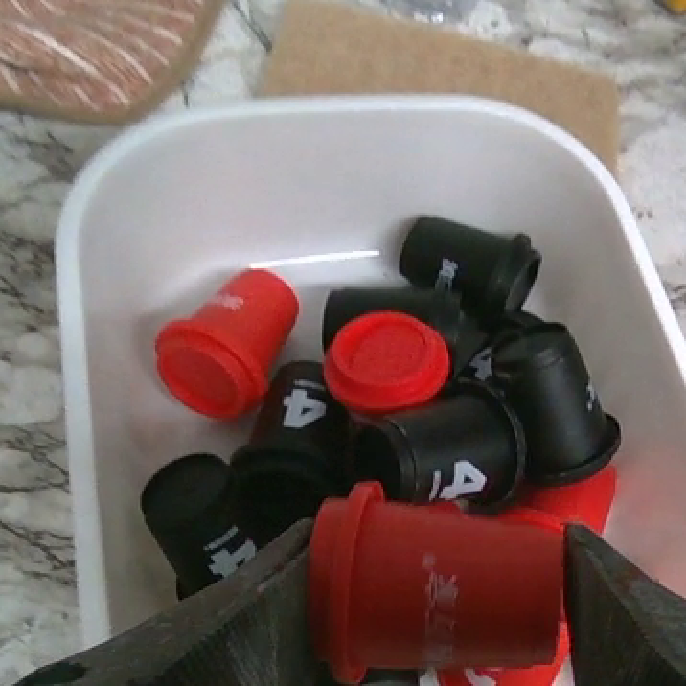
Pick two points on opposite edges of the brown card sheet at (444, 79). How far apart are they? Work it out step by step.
Real size ≈ 14.8 cm
Endpoints: (274, 43), (617, 117)
Size in the image = sqrt((617 - 274)^2 + (117 - 43)^2) = 351 px
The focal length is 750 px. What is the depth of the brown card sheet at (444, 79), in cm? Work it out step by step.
Distance = focal length * real size / size in the image = 750 * 14.8 / 351 = 31.6 cm
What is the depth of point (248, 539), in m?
0.194
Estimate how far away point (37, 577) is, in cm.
21.8
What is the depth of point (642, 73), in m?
0.353
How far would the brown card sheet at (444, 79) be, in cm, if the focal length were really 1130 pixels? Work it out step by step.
Distance = focal length * real size / size in the image = 1130 * 14.8 / 351 = 47.6 cm
